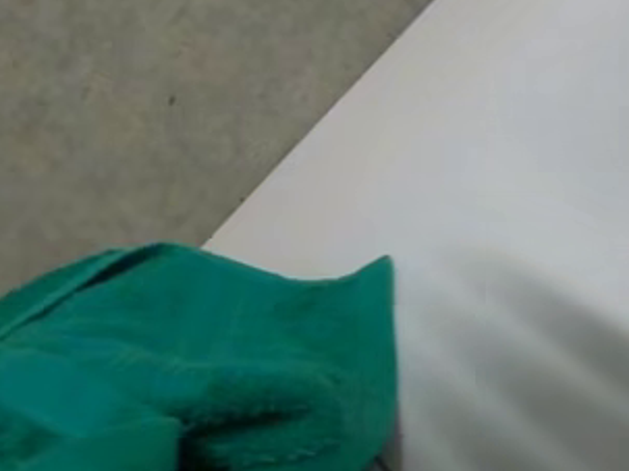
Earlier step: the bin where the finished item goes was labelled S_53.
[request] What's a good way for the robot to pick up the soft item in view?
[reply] Pinch a raised fold or loose corner of the fabric and lift it gently so it doesn't drag.
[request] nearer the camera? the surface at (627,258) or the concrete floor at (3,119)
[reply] the surface at (627,258)
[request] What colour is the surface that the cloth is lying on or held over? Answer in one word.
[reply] White
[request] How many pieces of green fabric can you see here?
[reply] Just one
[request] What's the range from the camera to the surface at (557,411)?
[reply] 278 mm
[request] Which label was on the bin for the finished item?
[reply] S_53
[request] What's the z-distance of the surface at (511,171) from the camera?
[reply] 398 mm
